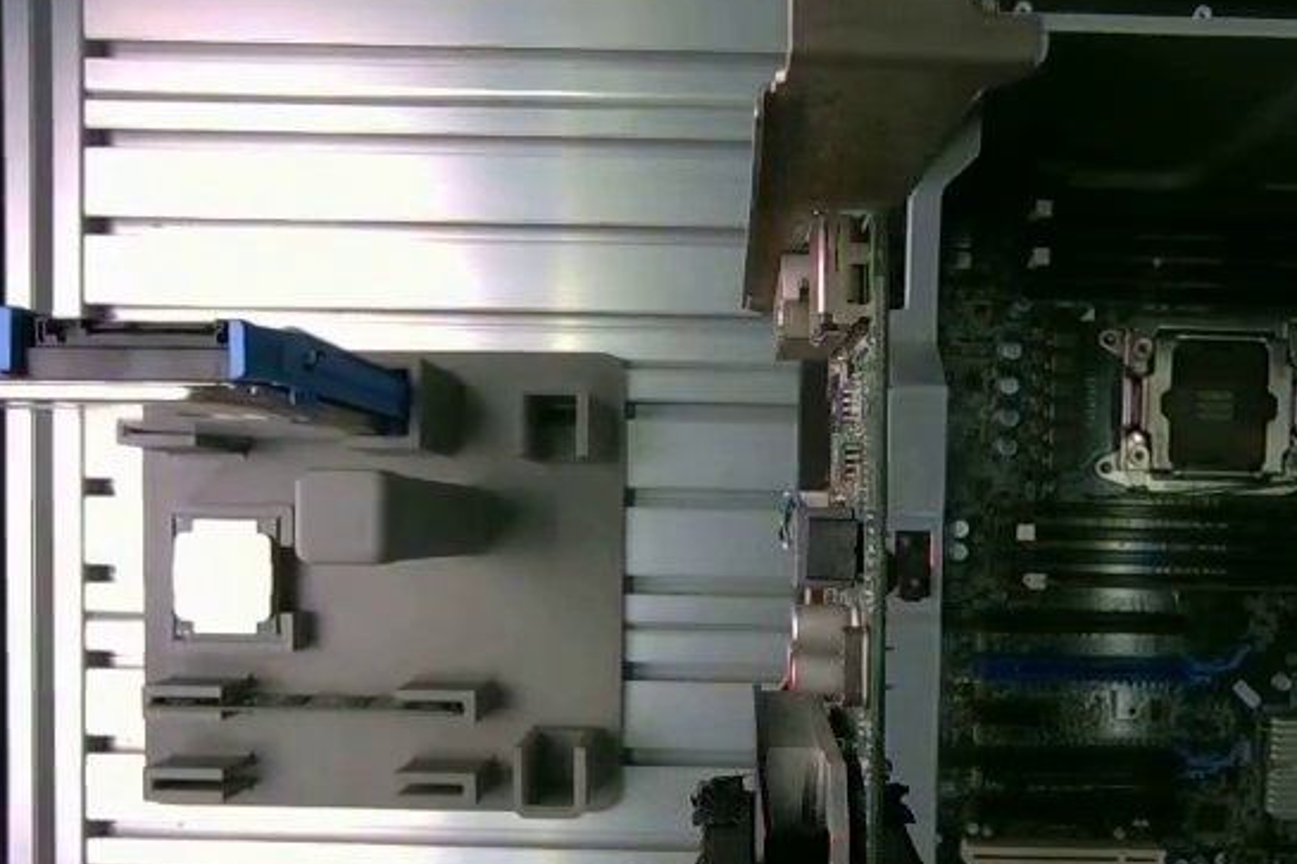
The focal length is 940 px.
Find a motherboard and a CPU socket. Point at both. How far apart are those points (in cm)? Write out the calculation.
Motherboard: at (1231, 543), depth ≈ 40.7 cm
CPU socket: at (1219, 393), depth ≈ 40.4 cm
Offset in the image plane ≈ 6.5 cm
Depth offset = 40.7 - 40.4 = 0.3 cm
Straight-line distance = √(offset in the image plane² + depth offset²) = √(6.5² + 0.3²) = 6.5 cm
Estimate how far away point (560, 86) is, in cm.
42.1
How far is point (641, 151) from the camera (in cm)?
42.2
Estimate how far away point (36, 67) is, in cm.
42.5
